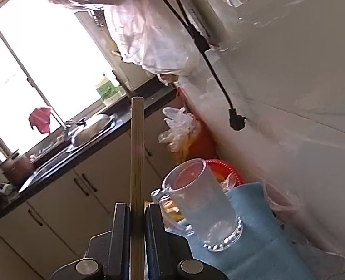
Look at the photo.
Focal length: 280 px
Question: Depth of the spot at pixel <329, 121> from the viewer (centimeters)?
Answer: It's 31.0 centimeters away.

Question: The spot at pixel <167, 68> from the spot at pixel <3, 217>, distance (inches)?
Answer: About 57.9 inches.

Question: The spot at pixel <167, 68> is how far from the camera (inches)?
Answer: Its depth is about 24.1 inches.

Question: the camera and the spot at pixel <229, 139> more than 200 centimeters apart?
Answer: Nope

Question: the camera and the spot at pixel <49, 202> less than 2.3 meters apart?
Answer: Yep

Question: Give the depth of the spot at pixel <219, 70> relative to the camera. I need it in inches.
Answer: I'd say 23.6 inches.

